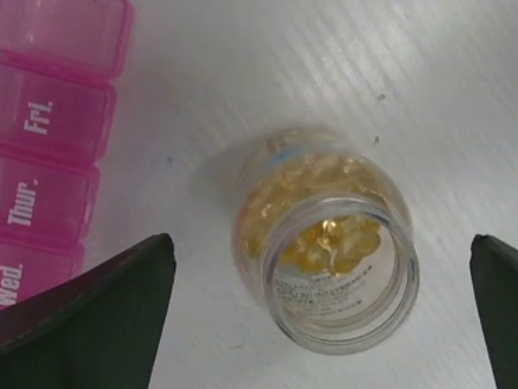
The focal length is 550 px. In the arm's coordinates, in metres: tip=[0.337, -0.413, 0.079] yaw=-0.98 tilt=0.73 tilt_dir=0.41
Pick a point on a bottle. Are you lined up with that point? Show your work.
Bottle: at (326, 256)
Spot straight below the gripper: (309, 224)
Gap right in the image ~ 0.006 m
Gap up in the image ~ -0.010 m
Image right, in the arm's axes = (cos(yaw), sin(yaw)) = (cos(-0.98), sin(-0.98)) = (0.557, -0.830)
Image up, in the arm's axes = (-sin(yaw), cos(yaw)) = (0.830, 0.557)
Move = gap right * image right + gap up * image up = 0.006 * (0.557, -0.830) + (-0.010) * (0.830, 0.557) = (-0.005, -0.011) m
New position = tip + move = (0.337, -0.413) + (-0.005, -0.011) = (0.332, -0.424) m
Distance to move = sqrt((-0.005)**2 + (-0.011)**2) = 0.012 m
Lined up (within 0.02 m)? 0.012 < 0.02, so yes
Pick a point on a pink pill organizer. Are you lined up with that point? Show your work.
Pink pill organizer: at (45, 101)
Spot straight below the gripper: (309, 224)
Gap right in the image ~ -0.081 m
Gap up in the image ~ 0.039 m
Image right, in the arm's axes = (cos(yaw), sin(yaw)) = (cos(-0.98), sin(-0.98)) = (0.557, -0.830)
Image up, in the arm's axes = (-sin(yaw), cos(yaw)) = (0.830, 0.557)
Move = gap right * image right + gap up * image up = -0.081 * (0.557, -0.830) + 0.039 * (0.830, 0.557) = (-0.013, 0.089) m
New position = tip + move = (0.337, -0.413) + (-0.013, 0.089) = (0.324, -0.324) m
Distance to move = sqrt((-0.013)**2 + 0.089**2) = 0.090 m
Lined up (within 0.02 m)? 0.090 >= 0.02, so no
